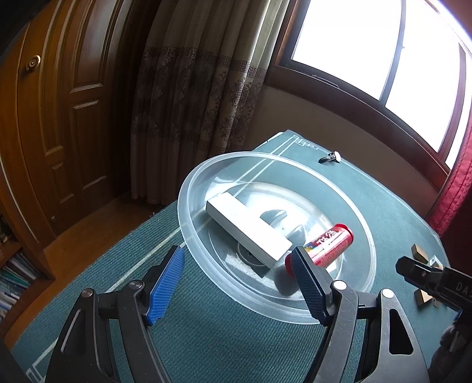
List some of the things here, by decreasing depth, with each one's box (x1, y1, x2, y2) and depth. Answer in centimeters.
patterned beige curtain: [131, 0, 288, 204]; 60.9 cm
small metal object: [318, 151, 341, 164]; 42.5 cm
clear plastic bowl: [178, 152, 376, 324]; 24.4 cm
white rectangular box: [205, 192, 292, 268]; 15.2 cm
red can: [285, 223, 354, 277]; 14.7 cm
small metal object: [333, 280, 347, 290]; 6.8 cm
small metal object: [129, 280, 143, 290]; 6.7 cm

